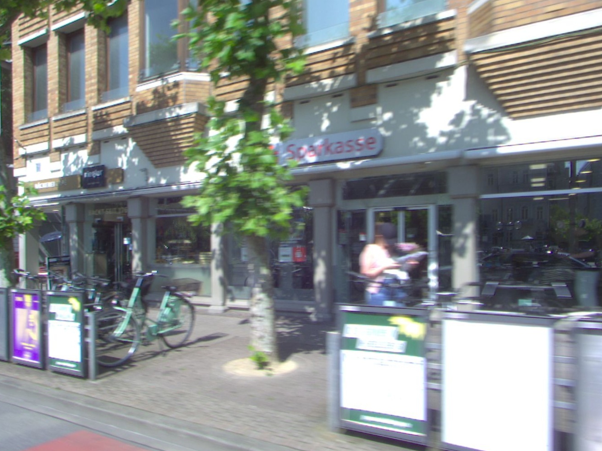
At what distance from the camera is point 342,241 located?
917cm

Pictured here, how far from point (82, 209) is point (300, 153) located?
6.93 m

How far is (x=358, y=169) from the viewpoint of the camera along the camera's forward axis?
26.1ft

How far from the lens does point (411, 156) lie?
7.76m

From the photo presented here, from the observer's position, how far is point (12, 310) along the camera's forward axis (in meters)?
5.53

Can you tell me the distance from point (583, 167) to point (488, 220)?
2699 mm

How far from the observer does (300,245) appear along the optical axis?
903 cm

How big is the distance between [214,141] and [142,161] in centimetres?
682

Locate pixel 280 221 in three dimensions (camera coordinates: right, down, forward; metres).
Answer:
(-0.22, -0.04, 4.73)

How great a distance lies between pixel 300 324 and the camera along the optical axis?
823cm

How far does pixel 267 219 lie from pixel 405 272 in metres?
1.64

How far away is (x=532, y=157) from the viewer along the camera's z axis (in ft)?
23.1

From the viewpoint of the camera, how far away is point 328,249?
847cm

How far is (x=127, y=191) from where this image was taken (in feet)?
34.6

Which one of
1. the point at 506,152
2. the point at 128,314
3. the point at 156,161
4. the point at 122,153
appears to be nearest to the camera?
the point at 128,314

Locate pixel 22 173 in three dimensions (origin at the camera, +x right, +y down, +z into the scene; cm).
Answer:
(-852, -155, 1313)

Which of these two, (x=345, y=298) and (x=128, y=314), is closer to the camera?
(x=128, y=314)

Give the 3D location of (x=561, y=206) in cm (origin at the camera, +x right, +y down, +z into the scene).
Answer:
(928, -63, 1690)

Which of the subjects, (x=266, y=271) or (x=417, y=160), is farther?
(x=417, y=160)

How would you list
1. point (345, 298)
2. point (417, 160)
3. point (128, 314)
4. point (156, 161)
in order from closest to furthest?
point (128, 314) < point (417, 160) < point (345, 298) < point (156, 161)

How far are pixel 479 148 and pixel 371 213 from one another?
2.49 metres

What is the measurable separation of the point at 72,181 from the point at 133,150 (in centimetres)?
240

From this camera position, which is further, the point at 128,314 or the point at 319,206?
the point at 319,206
